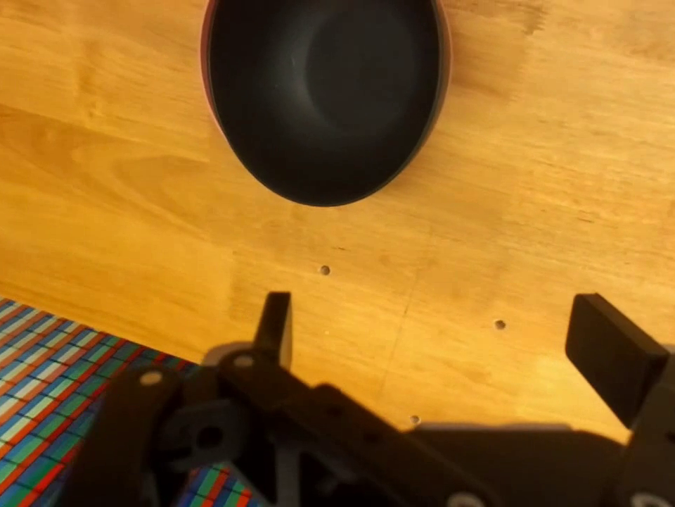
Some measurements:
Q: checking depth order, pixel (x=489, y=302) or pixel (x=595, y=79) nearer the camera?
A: pixel (x=595, y=79)
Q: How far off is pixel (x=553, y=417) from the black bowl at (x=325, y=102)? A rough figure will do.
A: about 34 centimetres
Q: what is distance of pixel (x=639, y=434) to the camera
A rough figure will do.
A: about 9 centimetres
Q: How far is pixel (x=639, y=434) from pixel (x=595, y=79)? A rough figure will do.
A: about 34 centimetres
